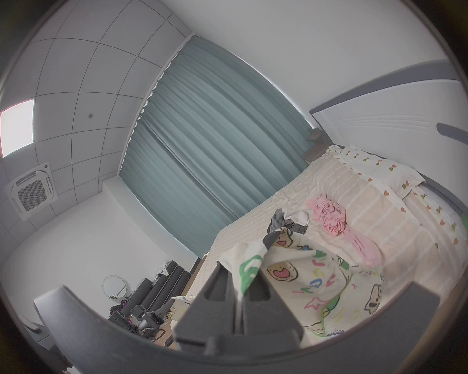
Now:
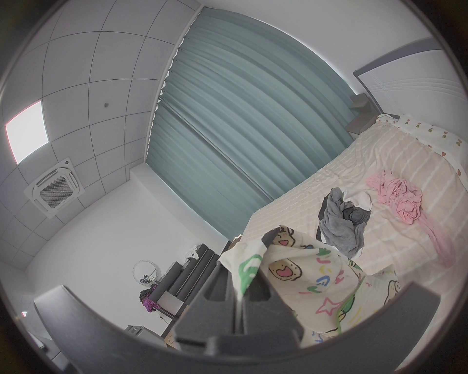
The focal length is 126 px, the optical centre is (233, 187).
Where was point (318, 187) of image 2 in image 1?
[273, 207]
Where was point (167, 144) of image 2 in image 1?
[142, 161]
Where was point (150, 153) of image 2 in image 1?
[125, 167]
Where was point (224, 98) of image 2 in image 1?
[199, 125]
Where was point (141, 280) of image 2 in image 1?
[111, 296]
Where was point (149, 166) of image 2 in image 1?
[121, 180]
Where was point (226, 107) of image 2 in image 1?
[200, 134]
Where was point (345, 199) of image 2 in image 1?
[285, 217]
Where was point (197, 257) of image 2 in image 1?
[166, 274]
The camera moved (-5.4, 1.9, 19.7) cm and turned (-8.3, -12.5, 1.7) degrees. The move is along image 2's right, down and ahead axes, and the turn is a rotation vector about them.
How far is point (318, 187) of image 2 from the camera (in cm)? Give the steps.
Same point in image 1: (273, 207)
Lens distortion: too large to triangulate
Depth: about 94.1 cm
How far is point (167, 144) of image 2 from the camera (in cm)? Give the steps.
Same point in image 1: (142, 161)
Lens distortion: too large to triangulate
Depth: about 217.4 cm
